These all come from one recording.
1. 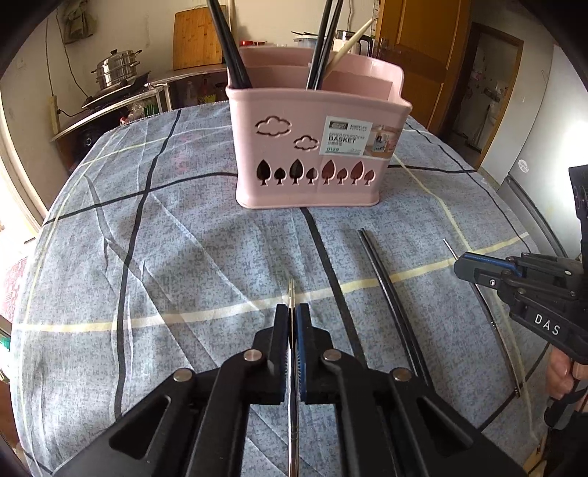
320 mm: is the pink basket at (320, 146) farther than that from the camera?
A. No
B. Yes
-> A. No
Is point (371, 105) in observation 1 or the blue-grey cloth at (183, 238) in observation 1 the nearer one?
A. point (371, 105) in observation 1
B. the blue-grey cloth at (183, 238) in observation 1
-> A. point (371, 105) in observation 1
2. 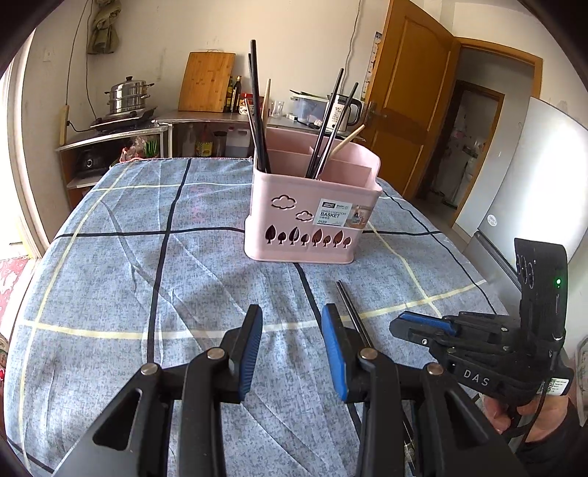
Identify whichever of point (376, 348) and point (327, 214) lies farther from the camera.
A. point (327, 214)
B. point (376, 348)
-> A. point (327, 214)
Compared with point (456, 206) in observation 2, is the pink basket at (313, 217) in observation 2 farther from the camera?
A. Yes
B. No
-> B. No
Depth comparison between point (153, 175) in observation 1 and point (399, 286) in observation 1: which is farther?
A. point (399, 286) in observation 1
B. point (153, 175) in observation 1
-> B. point (153, 175) in observation 1
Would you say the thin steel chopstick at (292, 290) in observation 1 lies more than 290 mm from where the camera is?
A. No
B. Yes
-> A. No
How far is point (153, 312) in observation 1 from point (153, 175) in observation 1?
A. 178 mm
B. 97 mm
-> A. 178 mm
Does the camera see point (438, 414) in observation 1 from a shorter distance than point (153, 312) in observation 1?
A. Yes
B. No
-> A. Yes
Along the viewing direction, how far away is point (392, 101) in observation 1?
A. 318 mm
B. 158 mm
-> B. 158 mm
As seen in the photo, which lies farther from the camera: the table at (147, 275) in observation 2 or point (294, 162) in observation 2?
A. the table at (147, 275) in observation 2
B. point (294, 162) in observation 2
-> B. point (294, 162) in observation 2
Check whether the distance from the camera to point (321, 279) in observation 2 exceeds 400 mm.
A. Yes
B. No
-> B. No
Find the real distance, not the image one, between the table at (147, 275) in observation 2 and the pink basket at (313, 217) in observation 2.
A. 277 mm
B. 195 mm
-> B. 195 mm
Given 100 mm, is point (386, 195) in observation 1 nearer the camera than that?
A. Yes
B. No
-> B. No
